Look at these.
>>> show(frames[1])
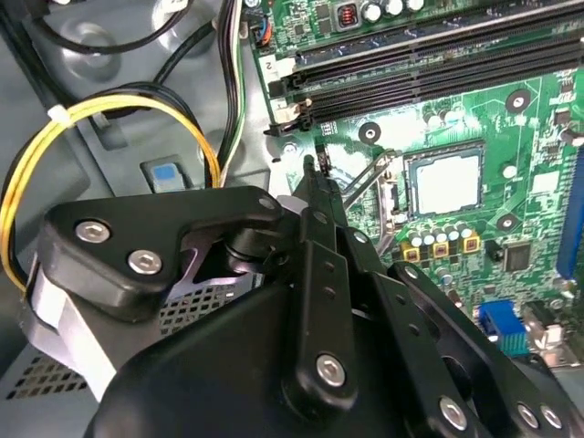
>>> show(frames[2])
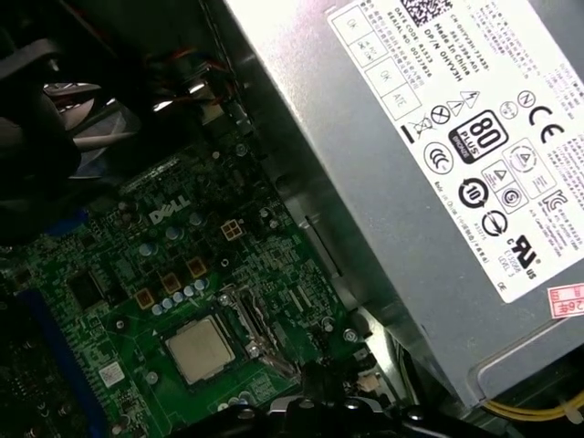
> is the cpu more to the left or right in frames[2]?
left
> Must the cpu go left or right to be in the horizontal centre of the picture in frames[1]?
left
